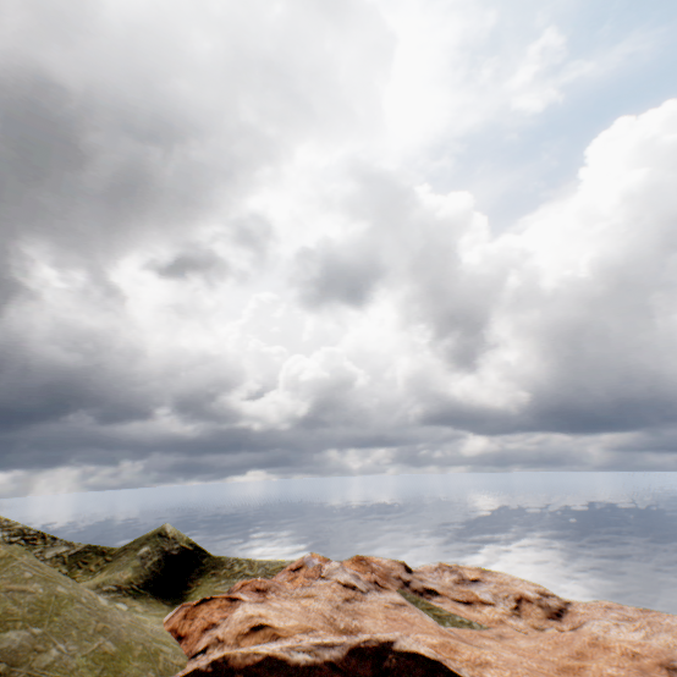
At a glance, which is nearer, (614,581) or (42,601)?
(42,601)

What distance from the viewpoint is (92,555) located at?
36.4 metres

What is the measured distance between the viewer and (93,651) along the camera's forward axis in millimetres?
15265

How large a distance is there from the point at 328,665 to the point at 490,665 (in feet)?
29.5

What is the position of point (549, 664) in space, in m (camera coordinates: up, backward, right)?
(-19.77, -25.15, 12.63)

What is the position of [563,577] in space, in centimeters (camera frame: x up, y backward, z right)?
(-4643, -7994, 4325)

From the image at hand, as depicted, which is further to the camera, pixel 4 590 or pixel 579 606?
pixel 579 606

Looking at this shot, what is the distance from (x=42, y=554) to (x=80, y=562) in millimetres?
4362

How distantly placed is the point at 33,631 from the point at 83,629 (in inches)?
74.4

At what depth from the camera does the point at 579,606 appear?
127ft

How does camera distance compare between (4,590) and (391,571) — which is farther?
(391,571)

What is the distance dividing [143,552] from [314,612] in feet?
62.7

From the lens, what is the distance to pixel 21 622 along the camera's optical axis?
14.7 metres

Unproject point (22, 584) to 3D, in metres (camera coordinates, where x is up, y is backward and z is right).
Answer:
(-10.46, -16.32, -13.45)

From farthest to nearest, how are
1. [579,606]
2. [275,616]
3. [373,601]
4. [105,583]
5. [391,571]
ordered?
[579,606]
[391,571]
[105,583]
[373,601]
[275,616]

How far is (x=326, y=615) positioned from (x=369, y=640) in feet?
21.1

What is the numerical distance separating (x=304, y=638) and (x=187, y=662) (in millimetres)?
5379

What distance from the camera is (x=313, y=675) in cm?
1669

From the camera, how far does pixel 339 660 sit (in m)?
17.2

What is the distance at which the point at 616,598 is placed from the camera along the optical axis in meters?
69.5

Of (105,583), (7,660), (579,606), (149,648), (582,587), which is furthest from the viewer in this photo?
(582,587)

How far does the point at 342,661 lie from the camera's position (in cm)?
1719

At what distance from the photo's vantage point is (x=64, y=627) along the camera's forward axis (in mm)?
15452
